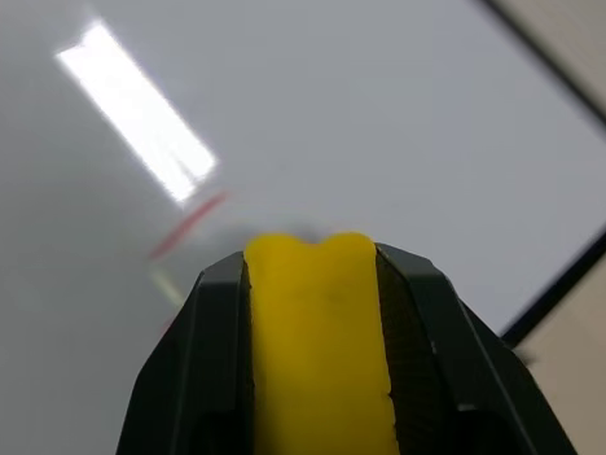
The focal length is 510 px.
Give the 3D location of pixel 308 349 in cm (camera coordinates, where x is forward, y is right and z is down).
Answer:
(8.7, 0.1, 2.1)

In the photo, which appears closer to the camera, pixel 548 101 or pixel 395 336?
pixel 395 336

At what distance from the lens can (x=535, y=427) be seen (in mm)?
64

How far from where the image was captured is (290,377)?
84mm

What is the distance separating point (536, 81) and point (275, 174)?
7.0 centimetres

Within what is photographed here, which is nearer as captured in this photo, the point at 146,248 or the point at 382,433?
the point at 382,433

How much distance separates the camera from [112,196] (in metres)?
0.11

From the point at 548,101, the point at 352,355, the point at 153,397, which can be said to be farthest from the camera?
the point at 548,101

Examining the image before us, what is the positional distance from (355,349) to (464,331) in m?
0.02

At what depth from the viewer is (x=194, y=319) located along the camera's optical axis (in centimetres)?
7.4

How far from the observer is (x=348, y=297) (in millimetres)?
93

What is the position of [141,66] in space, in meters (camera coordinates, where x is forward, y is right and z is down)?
(0.120, -0.039, -0.039)

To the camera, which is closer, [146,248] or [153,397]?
[153,397]

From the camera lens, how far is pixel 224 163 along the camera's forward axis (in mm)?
120

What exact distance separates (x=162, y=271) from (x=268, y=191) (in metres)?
0.03

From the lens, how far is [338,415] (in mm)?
82

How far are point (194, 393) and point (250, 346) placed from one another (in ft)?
0.06

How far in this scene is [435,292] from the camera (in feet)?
0.26

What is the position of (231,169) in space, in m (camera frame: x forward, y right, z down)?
(0.120, -0.017, -0.014)

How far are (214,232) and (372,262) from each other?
0.04 metres

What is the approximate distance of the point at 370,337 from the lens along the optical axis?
90mm

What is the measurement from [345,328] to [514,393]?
0.03 metres

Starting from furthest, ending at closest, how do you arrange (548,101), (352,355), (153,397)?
(548,101) > (352,355) > (153,397)
